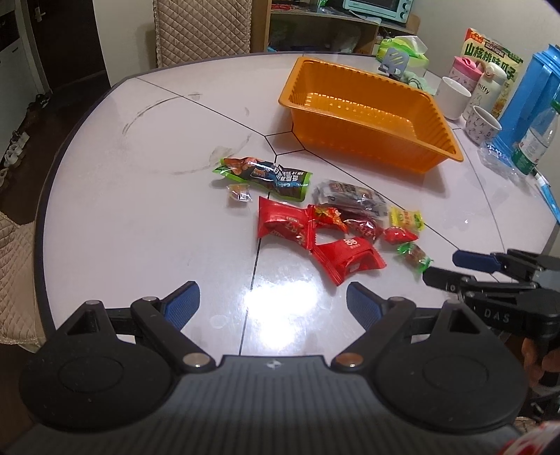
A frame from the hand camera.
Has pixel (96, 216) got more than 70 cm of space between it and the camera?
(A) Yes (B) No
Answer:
(B) No
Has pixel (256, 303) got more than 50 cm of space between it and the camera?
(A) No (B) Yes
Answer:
(A) No
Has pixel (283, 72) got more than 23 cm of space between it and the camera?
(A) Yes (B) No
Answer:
(A) Yes
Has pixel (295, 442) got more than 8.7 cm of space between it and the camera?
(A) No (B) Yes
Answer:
(A) No
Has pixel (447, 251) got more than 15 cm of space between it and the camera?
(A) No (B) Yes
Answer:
(B) Yes
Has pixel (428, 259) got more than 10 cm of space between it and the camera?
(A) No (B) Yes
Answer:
(B) Yes
